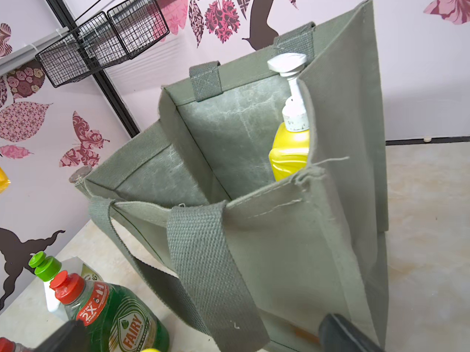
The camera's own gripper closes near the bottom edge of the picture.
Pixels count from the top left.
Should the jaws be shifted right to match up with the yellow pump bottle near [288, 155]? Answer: Yep
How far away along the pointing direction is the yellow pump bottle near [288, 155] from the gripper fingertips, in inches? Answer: 7.1 inches from the fingertips.
